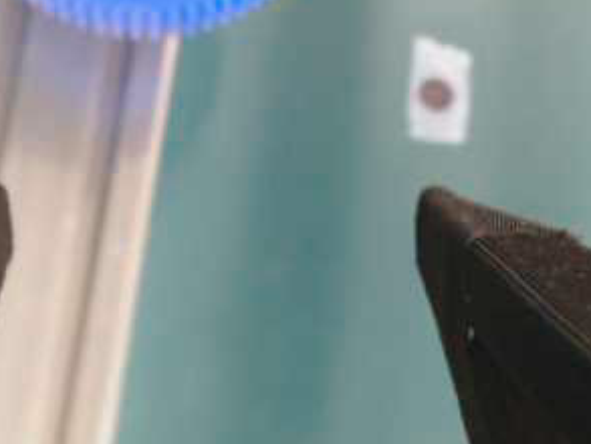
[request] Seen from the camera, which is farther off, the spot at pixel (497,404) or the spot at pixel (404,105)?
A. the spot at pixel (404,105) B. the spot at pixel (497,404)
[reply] A. the spot at pixel (404,105)
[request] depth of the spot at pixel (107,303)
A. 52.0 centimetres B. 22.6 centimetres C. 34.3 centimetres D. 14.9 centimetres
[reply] C. 34.3 centimetres
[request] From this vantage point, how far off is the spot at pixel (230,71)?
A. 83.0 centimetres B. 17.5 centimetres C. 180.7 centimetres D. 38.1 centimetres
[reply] D. 38.1 centimetres
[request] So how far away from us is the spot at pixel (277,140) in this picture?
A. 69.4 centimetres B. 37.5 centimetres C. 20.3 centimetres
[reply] B. 37.5 centimetres
